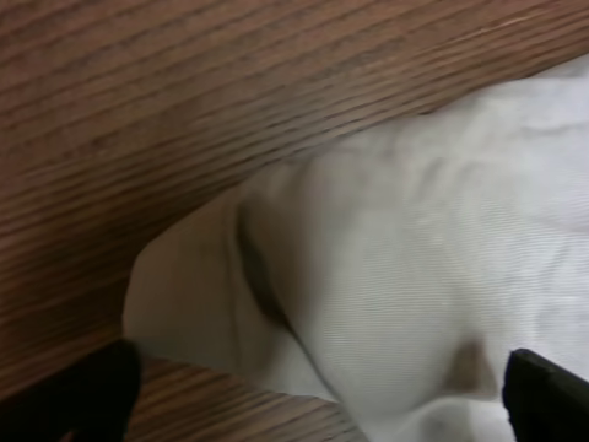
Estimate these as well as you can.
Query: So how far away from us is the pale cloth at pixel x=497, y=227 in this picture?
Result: 12.7 centimeters
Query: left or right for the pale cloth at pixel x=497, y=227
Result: right
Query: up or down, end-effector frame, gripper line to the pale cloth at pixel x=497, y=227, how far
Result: up by 1.5 centimeters
